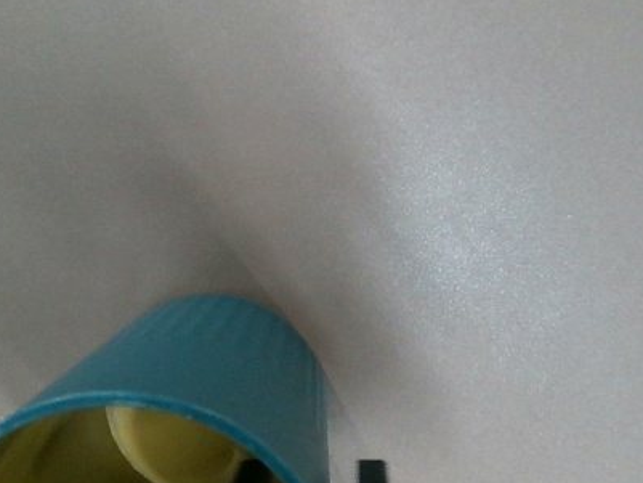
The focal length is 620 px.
the spot at pixel (499, 461) camera distance = 21cm
cup (x, y) = (207, 365)
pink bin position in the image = Can't see any pink bin
the spot at pixel (629, 228) z distance from camera = 20cm
